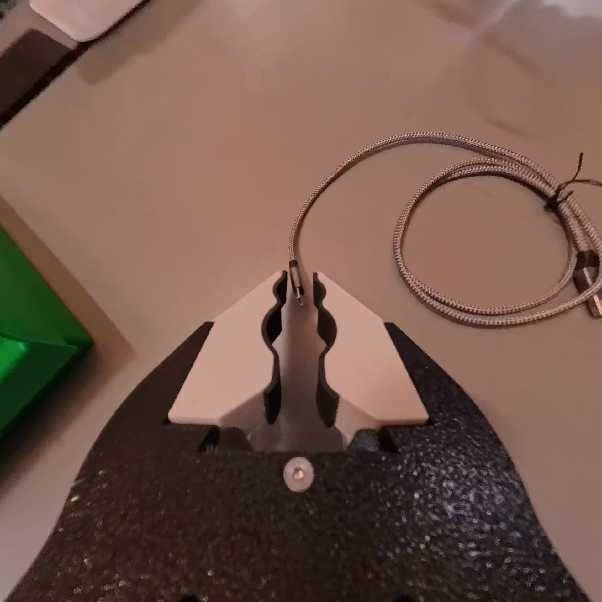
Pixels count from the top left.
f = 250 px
**Question:** Which lies at a shorter distance from the camera: pixel x=52, y=92 or the green bin at x=35, y=312?
**Answer:** The green bin at x=35, y=312.

**Question:** Which lies at a shorter distance from the camera: pixel x=310, y=269 or pixel x=51, y=61?
**Answer:** Pixel x=310, y=269.

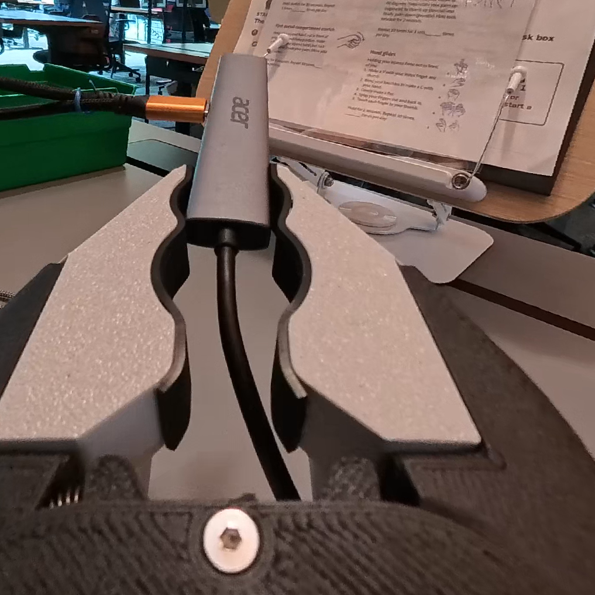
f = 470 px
**Question:** Which lies at a shorter distance from the camera: pixel x=237, y=288 or the grey hub at x=231, y=137?
**Answer:** The grey hub at x=231, y=137.

**Question:** Which lies at a shorter distance from the camera: pixel x=579, y=263 or pixel x=401, y=51?
**Answer:** Pixel x=401, y=51.

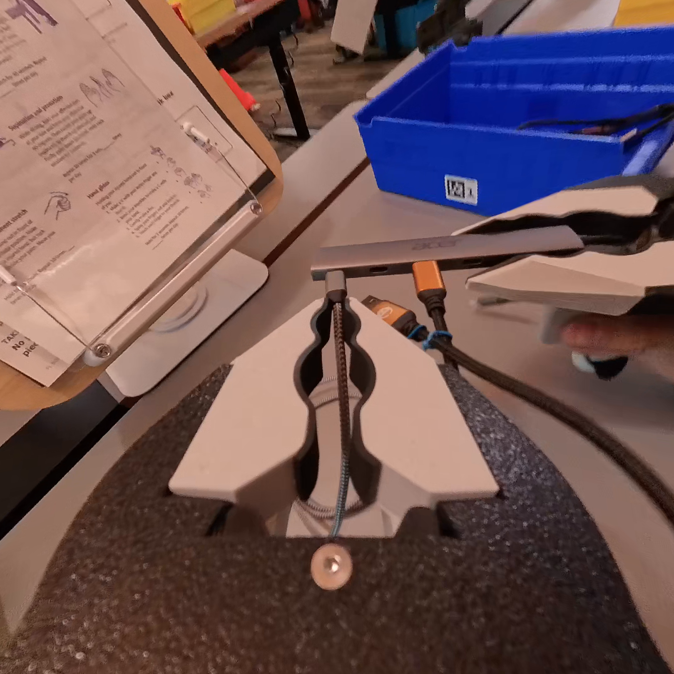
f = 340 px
**Question:** Which lies at a shorter distance from the camera: pixel x=424, y=70 or the slim grey USB hub at x=445, y=250?
**Answer:** The slim grey USB hub at x=445, y=250.

**Question:** Which lies at a shorter distance from the camera: the blue bin at x=497, y=166 or the orange plug at x=427, y=279?
**Answer:** The orange plug.

